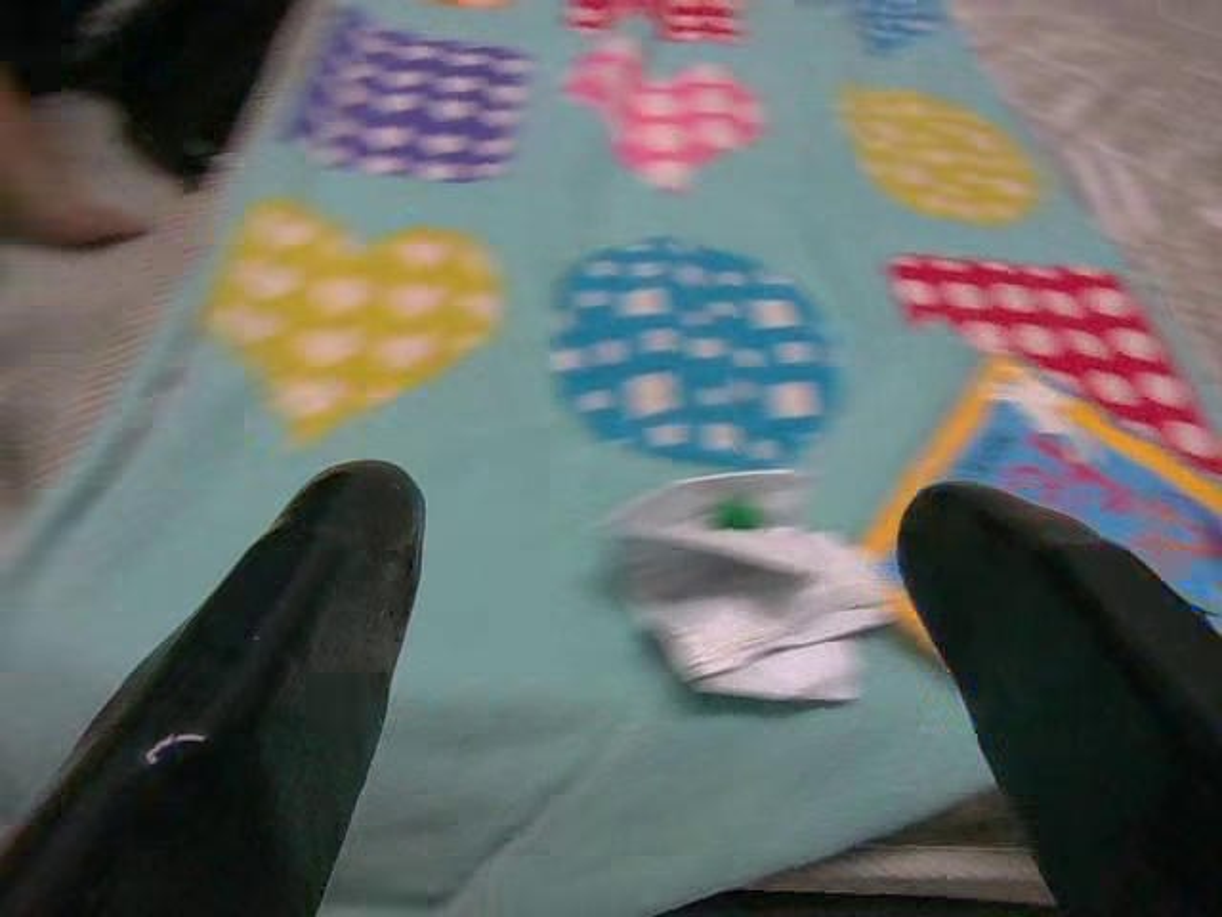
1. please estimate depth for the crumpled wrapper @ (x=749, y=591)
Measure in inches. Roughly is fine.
10 in
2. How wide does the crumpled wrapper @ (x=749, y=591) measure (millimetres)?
94 mm
